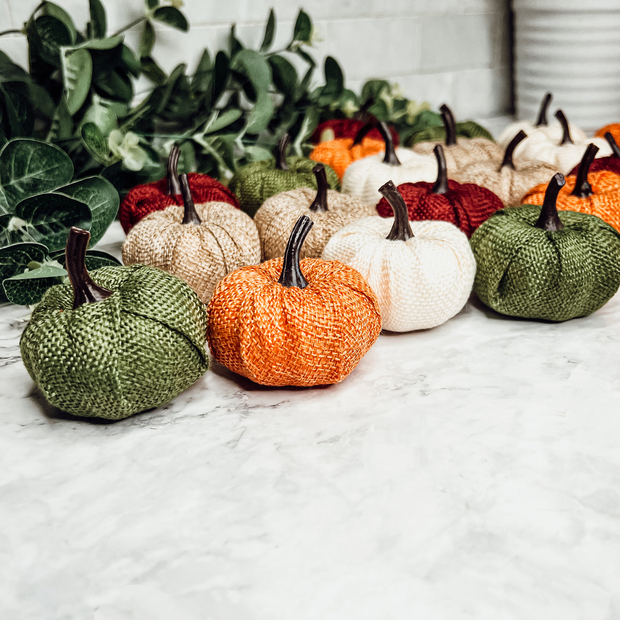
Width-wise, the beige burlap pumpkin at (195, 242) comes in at 7.0 centimeters.
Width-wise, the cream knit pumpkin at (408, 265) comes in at 7.1 centimeters.
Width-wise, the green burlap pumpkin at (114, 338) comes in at 8.0 centimeters.
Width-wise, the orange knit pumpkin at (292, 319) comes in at 7.5 centimeters.
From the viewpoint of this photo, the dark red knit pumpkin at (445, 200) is 56.3 centimeters away.
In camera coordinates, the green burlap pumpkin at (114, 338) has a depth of 42.3 centimeters.
